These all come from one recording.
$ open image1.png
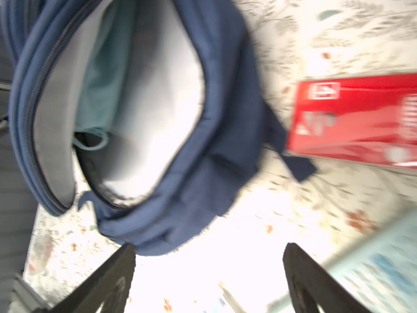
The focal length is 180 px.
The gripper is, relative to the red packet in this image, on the left.
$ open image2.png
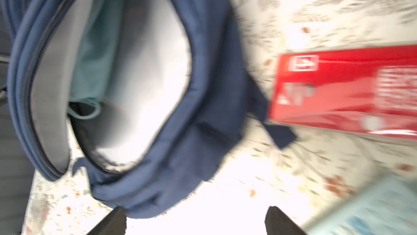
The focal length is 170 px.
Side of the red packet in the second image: right.
